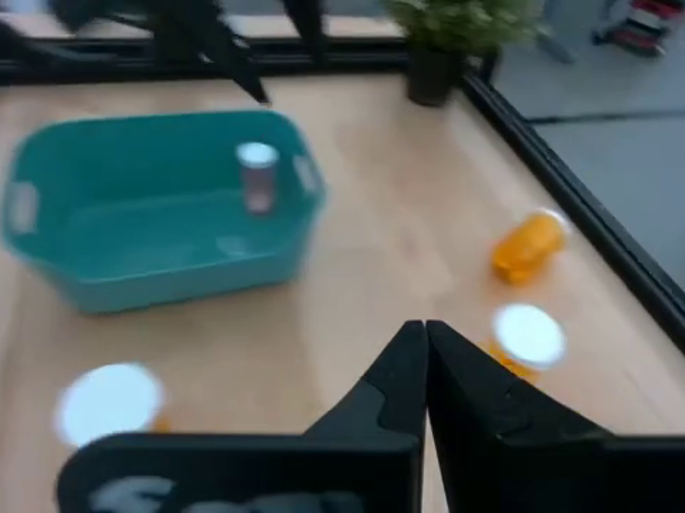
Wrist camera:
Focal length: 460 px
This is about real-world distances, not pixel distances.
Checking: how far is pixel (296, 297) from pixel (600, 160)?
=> About 215.7 cm.
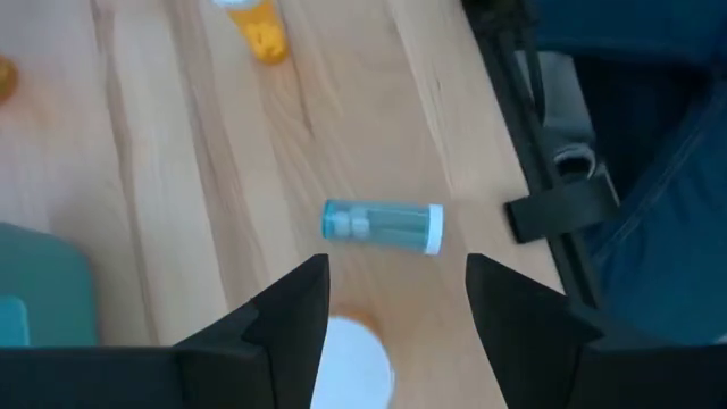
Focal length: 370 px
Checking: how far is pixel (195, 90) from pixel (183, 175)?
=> About 5.4 cm.
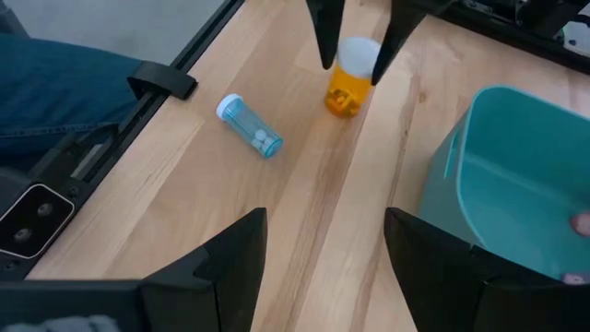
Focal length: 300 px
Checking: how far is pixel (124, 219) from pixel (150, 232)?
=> About 2.3 cm.
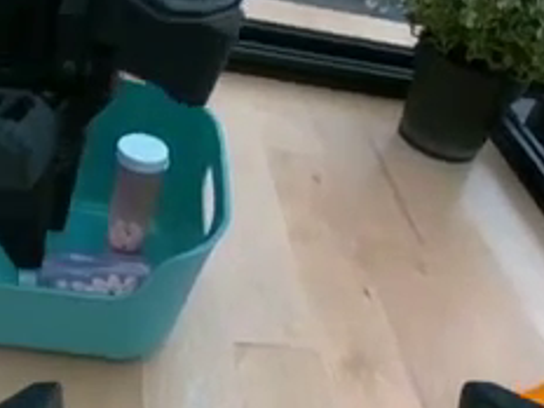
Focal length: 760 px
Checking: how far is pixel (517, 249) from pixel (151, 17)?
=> About 33.5 cm.
